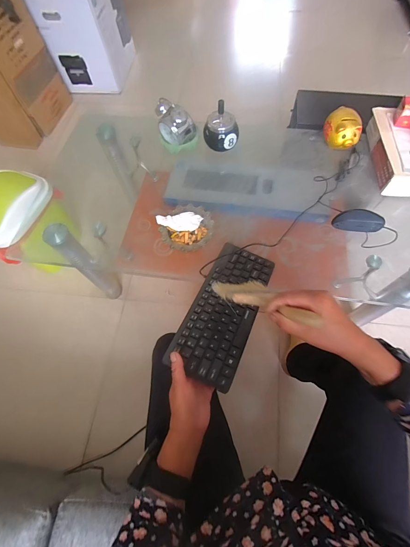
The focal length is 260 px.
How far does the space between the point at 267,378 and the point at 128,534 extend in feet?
2.205

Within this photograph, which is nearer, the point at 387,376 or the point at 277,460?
the point at 387,376

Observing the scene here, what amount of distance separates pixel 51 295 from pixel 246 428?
0.882m

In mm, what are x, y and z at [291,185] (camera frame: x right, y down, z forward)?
(259, -263, 771)

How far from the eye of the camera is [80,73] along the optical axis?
1.560 meters

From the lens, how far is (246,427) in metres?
0.859

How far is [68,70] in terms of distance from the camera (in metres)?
1.546

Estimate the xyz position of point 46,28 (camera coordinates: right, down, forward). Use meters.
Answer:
(-0.811, -1.267, 1.393)

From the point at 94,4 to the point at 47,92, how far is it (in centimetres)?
48.9

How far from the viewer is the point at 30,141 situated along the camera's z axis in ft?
4.675

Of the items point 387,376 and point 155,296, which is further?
point 155,296

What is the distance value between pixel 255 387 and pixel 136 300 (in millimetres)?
549

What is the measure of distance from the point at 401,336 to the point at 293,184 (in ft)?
2.196

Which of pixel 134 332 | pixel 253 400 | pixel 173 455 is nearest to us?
pixel 173 455

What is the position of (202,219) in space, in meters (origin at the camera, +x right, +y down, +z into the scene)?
(-0.004, -0.132, 0.644)

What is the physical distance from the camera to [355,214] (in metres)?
0.590

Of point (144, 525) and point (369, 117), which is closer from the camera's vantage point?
point (144, 525)

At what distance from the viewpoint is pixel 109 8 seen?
1465mm

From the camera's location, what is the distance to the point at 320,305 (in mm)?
327

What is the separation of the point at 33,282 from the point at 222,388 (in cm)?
96.5

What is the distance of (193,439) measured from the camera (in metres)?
0.394

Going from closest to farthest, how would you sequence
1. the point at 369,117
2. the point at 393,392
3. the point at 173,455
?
the point at 393,392 < the point at 173,455 < the point at 369,117

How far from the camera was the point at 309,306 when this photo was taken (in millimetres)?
334
